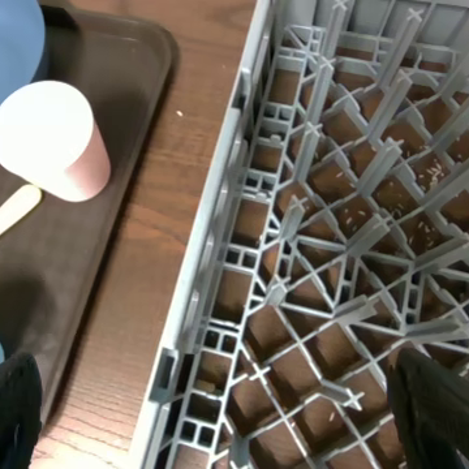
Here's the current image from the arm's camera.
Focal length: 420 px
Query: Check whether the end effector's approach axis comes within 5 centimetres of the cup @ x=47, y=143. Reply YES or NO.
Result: NO
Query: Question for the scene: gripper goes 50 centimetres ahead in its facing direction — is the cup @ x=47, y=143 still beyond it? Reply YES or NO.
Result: NO
